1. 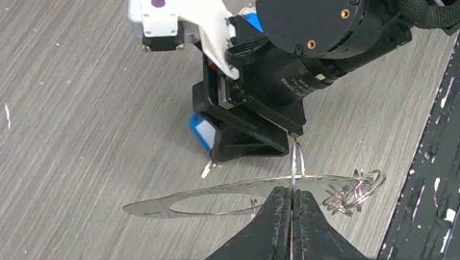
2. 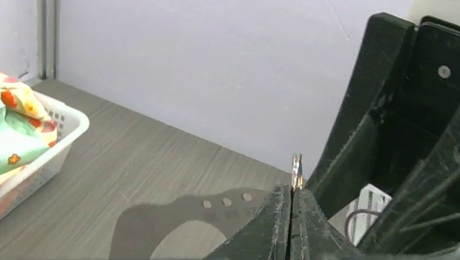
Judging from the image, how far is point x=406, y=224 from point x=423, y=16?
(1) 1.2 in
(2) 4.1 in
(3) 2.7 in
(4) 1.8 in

(2) 4.1 in

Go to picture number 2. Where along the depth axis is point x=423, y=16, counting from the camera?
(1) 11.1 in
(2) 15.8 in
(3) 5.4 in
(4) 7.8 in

(4) 7.8 in

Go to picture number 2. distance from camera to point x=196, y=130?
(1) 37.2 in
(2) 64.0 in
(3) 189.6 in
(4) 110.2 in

(1) 37.2 in

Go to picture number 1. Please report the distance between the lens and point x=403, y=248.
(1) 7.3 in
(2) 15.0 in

(2) 15.0 in

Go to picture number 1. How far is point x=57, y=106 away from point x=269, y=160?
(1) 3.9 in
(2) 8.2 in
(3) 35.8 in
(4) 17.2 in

(2) 8.2 in

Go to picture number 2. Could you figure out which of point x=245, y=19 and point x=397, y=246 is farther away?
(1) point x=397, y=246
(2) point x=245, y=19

(2) point x=245, y=19

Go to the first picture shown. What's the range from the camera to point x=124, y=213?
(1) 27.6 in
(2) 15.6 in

(2) 15.6 in

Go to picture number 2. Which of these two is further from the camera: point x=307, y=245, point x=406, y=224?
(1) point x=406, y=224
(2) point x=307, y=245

(1) point x=406, y=224

